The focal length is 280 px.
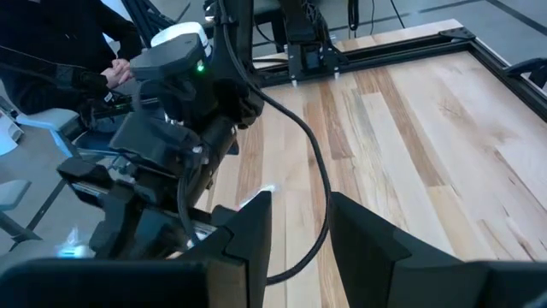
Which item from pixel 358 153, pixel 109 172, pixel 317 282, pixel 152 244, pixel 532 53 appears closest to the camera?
pixel 152 244

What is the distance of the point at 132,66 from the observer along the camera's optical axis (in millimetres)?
236

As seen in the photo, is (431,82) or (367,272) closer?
(367,272)

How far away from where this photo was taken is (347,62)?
2.293ft

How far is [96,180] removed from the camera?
256 millimetres

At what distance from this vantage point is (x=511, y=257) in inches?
13.27

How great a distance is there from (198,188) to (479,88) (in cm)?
59.7

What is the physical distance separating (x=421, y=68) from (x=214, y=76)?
554 mm

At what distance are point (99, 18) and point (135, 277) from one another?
1.45m

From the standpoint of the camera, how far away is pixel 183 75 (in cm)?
24.1

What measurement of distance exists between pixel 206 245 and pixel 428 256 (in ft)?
0.16

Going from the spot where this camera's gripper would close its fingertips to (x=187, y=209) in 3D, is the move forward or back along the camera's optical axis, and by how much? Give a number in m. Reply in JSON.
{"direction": "forward", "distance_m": 0.121}

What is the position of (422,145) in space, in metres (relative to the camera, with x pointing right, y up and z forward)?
(0.264, 0.018, 0.489)

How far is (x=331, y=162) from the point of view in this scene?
50.5 centimetres

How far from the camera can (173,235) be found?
224 millimetres

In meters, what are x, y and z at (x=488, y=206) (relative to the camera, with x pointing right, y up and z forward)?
(0.302, -0.072, 0.387)

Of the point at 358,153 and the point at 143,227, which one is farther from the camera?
the point at 358,153

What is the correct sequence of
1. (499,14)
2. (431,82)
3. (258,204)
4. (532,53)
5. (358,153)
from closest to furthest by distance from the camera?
1. (258,204)
2. (358,153)
3. (431,82)
4. (532,53)
5. (499,14)

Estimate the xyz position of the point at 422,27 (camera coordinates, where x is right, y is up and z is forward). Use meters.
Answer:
(0.409, 0.349, 0.755)

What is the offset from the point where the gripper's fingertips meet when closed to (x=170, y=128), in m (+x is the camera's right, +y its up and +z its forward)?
(-0.089, 0.039, 0.103)

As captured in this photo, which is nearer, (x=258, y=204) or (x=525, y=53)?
(x=258, y=204)

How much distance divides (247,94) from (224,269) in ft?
0.94

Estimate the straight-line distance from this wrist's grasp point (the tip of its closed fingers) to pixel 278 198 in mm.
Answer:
369

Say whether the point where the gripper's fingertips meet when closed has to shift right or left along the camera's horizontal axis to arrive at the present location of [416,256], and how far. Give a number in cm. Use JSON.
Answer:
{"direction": "right", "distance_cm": 2.0}

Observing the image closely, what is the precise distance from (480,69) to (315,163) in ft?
1.43

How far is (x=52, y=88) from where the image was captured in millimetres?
1053

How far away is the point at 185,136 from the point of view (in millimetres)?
213
